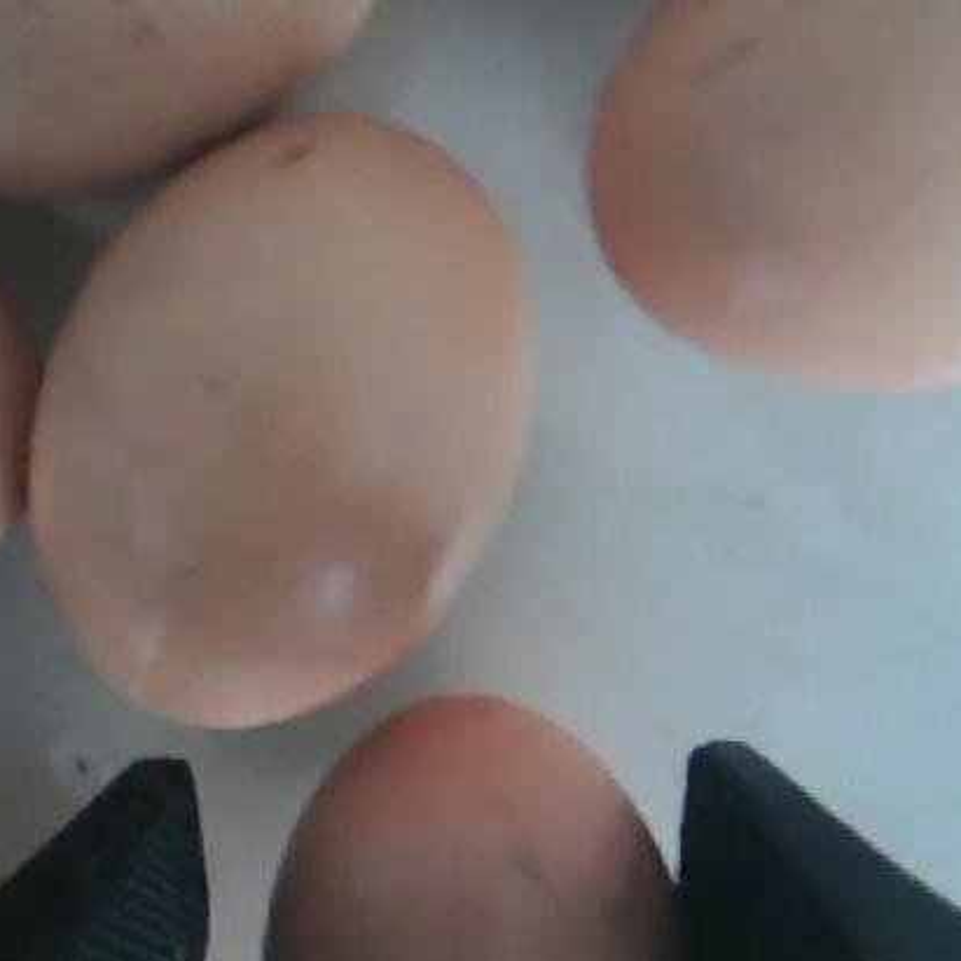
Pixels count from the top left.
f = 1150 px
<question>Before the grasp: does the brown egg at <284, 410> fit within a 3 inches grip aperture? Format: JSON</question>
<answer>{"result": true}</answer>
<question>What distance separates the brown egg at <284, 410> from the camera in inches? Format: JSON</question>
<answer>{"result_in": 4}</answer>
